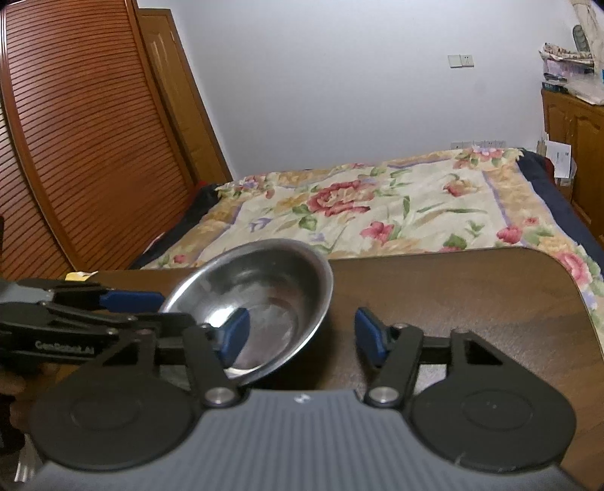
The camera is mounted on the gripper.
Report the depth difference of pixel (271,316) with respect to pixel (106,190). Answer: approx. -0.642 metres
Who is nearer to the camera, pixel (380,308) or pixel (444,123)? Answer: pixel (380,308)
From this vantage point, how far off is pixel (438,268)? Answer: approx. 0.181 metres
